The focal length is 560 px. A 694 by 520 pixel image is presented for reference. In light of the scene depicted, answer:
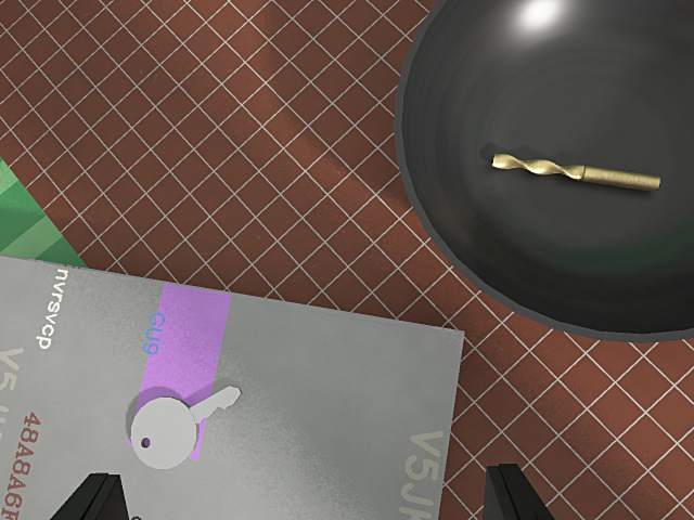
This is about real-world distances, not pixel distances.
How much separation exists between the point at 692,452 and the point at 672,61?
0.155m

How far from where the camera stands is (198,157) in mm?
261

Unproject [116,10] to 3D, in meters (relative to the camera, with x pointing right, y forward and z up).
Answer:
(-0.116, 0.280, 0.126)

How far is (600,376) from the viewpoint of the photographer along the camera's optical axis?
220mm

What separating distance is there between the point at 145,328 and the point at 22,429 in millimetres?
66

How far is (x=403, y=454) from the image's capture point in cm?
20.8

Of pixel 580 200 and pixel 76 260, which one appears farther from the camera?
pixel 76 260

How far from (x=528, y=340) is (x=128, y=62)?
229 mm

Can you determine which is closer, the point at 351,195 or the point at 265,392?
the point at 265,392

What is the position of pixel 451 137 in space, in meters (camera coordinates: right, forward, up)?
(0.043, 0.230, 0.051)

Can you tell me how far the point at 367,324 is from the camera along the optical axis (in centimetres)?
21.8

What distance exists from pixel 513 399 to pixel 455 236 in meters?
0.071

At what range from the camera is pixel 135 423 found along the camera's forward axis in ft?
0.728

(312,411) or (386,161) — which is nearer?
(312,411)

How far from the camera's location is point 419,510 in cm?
20.4

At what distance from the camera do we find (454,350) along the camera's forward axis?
0.212 meters

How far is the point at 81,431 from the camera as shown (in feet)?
0.746
